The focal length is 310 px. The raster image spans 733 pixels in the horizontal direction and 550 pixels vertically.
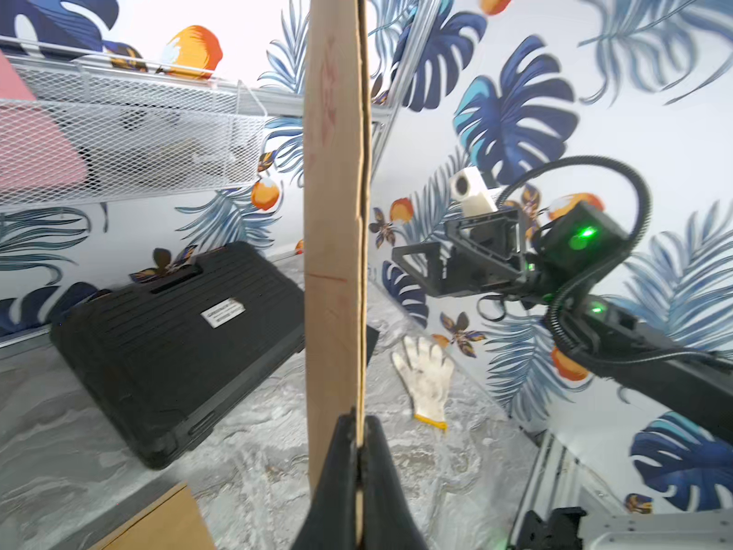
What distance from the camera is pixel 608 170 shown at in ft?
1.809

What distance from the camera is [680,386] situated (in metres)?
0.320

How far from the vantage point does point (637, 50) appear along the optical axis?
0.487 metres

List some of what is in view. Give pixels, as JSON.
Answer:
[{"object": "bag", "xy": [332, 237]}]

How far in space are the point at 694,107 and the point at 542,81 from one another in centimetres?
22.6

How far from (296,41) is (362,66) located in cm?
57.2

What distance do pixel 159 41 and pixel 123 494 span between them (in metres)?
0.562

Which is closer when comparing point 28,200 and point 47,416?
point 28,200

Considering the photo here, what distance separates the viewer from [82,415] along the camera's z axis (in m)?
0.446

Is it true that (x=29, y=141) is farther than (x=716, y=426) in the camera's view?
No

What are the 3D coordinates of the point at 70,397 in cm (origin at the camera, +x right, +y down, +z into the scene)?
(-43.8, 16.9, 45.5)

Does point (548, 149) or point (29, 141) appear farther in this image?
point (548, 149)

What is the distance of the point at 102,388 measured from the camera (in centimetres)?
42.6

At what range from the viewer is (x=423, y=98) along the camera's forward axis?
749 millimetres

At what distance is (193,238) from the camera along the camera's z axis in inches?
25.43

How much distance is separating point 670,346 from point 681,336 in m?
0.311

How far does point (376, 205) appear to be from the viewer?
3.068 feet

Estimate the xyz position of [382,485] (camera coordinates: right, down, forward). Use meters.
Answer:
(0.003, 0.043, 0.070)
